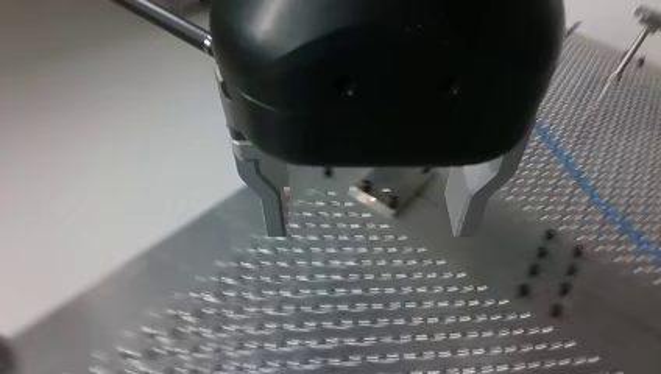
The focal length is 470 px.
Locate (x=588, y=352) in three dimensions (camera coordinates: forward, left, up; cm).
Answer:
(37.8, -20.1, -12.0)

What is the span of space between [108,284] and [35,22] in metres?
0.450

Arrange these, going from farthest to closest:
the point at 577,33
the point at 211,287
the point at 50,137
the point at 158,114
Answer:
the point at 577,33 → the point at 158,114 → the point at 50,137 → the point at 211,287

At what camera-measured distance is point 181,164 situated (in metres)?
0.457

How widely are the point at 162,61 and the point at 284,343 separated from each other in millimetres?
429

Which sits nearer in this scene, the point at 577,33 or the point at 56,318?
the point at 56,318

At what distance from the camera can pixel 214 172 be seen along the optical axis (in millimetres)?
459

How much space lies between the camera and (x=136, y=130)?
1.578ft

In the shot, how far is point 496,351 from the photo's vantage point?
36.1 centimetres

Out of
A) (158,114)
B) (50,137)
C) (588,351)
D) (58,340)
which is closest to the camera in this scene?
(58,340)

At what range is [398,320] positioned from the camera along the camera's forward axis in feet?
1.180

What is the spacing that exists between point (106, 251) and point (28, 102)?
0.227 metres

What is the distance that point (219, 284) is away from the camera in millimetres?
348

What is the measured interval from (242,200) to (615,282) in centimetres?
35.3

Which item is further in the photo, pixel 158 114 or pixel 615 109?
pixel 615 109

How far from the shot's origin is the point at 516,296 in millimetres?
404

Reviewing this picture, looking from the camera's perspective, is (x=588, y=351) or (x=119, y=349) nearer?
(x=119, y=349)

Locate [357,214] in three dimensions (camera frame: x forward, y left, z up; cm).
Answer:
(43.7, -2.0, -1.2)

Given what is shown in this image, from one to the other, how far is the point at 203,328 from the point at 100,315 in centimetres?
6.6

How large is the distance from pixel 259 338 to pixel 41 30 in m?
0.511

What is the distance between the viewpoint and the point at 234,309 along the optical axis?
0.336 metres

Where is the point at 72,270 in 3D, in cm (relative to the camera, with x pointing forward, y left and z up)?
(33.8, 18.7, -4.9)

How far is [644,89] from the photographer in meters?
0.815
